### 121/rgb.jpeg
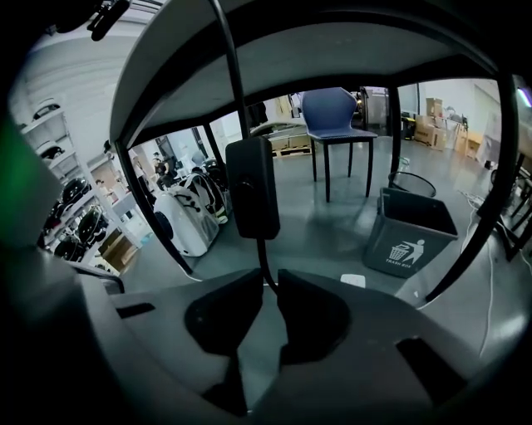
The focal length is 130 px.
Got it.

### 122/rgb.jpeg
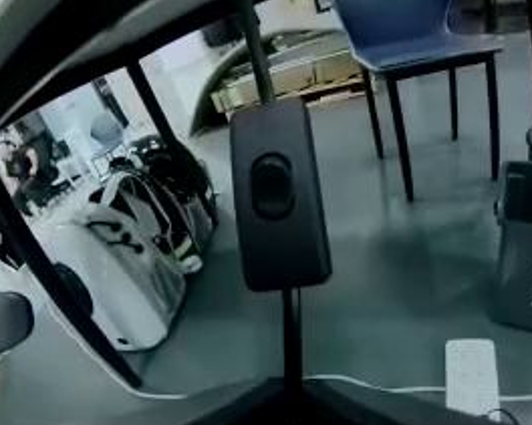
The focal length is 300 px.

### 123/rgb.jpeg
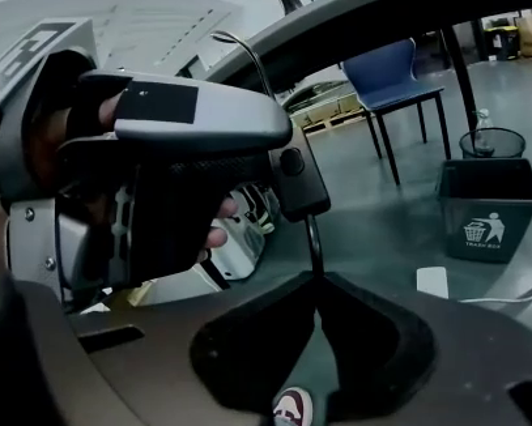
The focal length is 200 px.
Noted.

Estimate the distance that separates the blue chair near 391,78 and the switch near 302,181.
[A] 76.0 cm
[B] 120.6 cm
[B]
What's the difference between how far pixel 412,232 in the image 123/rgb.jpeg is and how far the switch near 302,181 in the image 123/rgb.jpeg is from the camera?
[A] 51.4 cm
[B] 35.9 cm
[A]
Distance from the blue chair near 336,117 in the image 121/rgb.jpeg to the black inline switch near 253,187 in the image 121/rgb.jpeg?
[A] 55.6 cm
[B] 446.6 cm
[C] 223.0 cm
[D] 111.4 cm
[D]
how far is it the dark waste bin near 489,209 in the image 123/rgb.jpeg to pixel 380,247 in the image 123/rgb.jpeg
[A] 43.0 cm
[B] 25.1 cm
[A]
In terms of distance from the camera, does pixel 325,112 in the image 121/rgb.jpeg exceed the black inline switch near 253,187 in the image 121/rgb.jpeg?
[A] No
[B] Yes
[B]
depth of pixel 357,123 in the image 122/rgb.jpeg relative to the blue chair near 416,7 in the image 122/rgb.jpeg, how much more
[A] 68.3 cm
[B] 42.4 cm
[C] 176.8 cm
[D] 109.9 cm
[A]
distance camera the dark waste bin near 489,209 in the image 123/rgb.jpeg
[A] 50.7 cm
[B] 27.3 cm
[B]
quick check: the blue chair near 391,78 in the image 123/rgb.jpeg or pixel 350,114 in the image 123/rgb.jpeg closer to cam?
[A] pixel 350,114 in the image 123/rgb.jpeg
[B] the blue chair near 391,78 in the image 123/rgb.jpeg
[B]
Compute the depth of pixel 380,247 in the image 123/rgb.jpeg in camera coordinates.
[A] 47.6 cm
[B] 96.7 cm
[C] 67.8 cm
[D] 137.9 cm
[C]
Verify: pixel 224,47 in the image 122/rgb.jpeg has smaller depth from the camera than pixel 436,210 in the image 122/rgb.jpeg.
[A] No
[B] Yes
[A]
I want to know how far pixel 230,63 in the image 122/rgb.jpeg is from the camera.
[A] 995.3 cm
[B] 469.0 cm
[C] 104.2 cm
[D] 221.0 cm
[D]
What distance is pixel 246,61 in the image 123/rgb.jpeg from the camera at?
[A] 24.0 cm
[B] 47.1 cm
[A]
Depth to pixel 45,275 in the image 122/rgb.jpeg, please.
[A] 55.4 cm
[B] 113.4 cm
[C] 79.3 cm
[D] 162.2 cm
[A]
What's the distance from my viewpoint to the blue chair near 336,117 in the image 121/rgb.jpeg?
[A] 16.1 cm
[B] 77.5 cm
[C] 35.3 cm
[B]
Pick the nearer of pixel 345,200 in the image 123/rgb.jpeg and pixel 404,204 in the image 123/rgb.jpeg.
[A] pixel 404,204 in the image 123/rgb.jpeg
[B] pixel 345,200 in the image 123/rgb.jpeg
[A]
